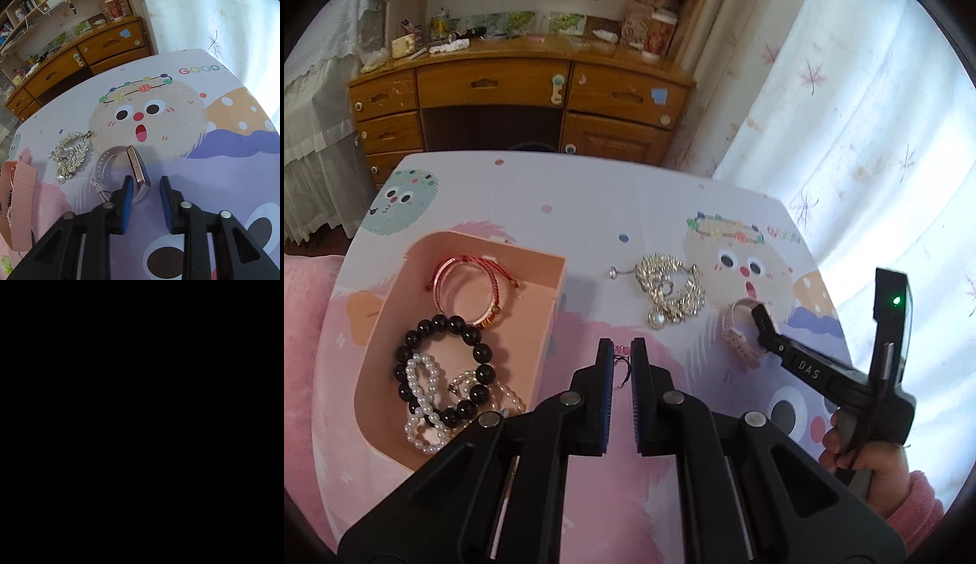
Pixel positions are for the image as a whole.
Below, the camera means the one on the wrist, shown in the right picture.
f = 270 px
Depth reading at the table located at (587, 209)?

Maybe 0.295 m.

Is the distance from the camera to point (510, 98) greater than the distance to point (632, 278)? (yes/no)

yes

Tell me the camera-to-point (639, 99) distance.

Roughly 0.638 m.

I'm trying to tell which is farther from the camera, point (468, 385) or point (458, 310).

It's point (458, 310).

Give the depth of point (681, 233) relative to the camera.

Looks like 0.312 m.

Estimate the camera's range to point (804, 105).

I'd say 0.330 m.

